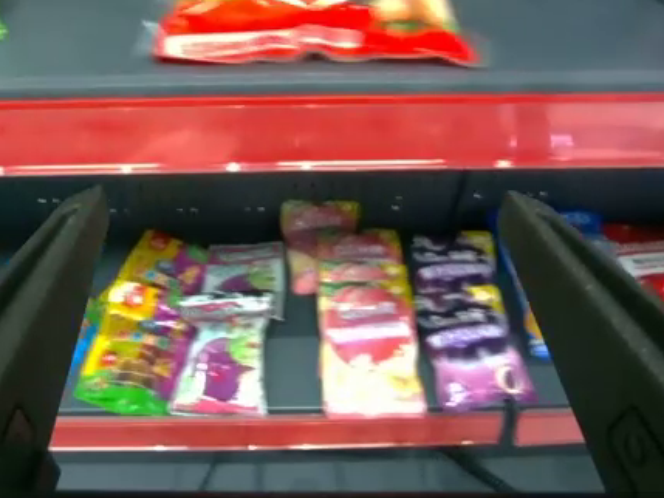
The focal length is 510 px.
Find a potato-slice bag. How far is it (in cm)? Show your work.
Location: (308, 6)
Edge pixels: (174, 1), (451, 4)
Apparent size = sqrt((451 - 174)^2 + (4 - 1)^2) = 277 px
Real size: about 15.4 cm
Distance from the camera = focal length * real size / apparent size = 510 * 15.4 / 277 = 28.4 cm
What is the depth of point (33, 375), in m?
0.09
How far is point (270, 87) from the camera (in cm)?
26.6
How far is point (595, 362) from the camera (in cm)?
8.8
